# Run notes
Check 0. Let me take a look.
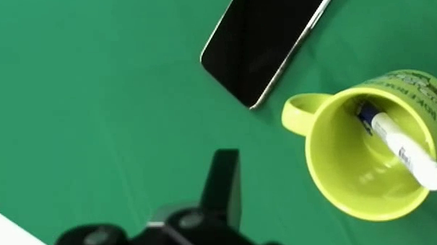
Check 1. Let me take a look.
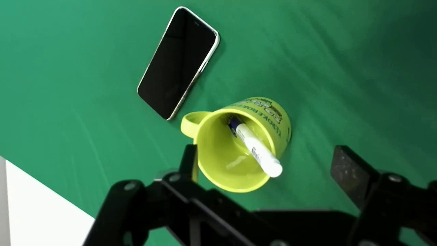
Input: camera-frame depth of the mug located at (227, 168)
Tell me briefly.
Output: Estimated at 27.9 cm.
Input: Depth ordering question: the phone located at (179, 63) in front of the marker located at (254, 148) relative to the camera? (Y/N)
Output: N
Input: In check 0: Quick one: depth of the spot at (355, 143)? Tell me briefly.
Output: The spot at (355, 143) sits about 38.0 cm away.
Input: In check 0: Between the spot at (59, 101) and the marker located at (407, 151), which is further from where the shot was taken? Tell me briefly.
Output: The spot at (59, 101) is further away.
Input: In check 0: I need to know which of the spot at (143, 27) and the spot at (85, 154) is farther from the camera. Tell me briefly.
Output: The spot at (85, 154), I'd say.
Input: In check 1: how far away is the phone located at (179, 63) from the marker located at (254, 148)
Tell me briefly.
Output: Estimated: 17.8 cm.
